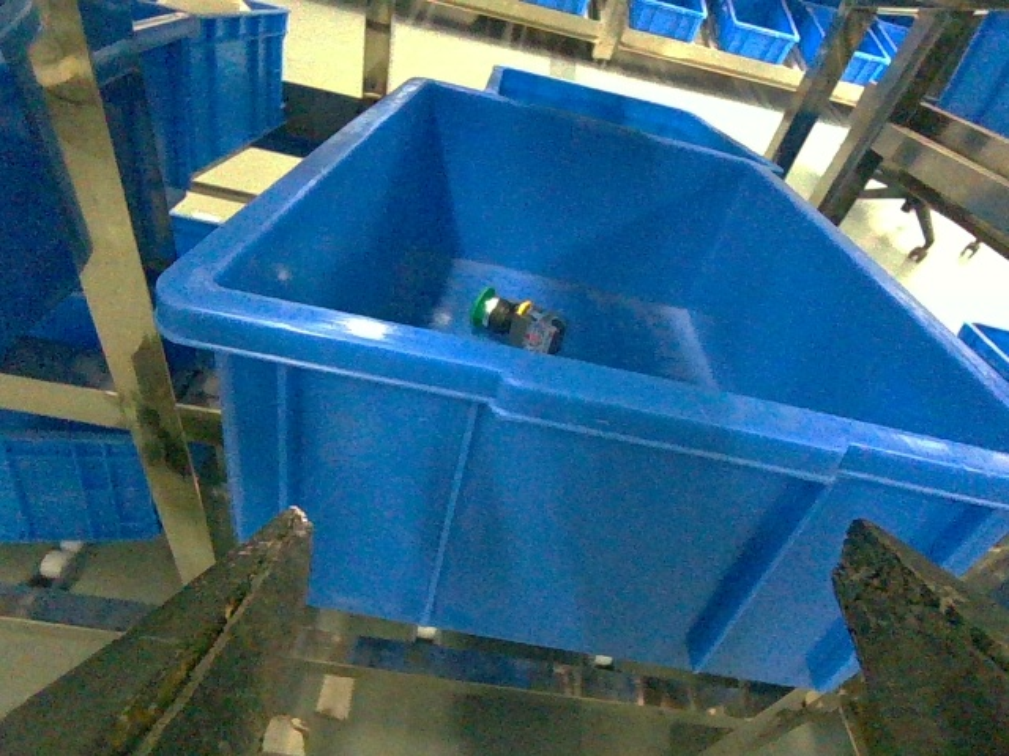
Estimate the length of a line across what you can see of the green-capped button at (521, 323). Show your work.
Physical size ≈ 8.1 cm
Endpoints: (473, 307), (562, 337)
Size in pixels = sqrt((562 - 473)^2 + (337 - 307)^2) = 94 px
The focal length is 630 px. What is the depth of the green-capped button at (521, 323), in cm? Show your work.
Distance = focal length * physical size / size in pixels = 630 * 8.1 / 94 = 54.3 cm
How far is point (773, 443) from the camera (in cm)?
21.4
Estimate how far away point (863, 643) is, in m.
0.092
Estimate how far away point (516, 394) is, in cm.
20.5
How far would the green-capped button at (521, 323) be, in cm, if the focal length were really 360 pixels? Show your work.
Distance = focal length * physical size / size in pixels = 360 * 8.1 / 94 = 31.0 cm
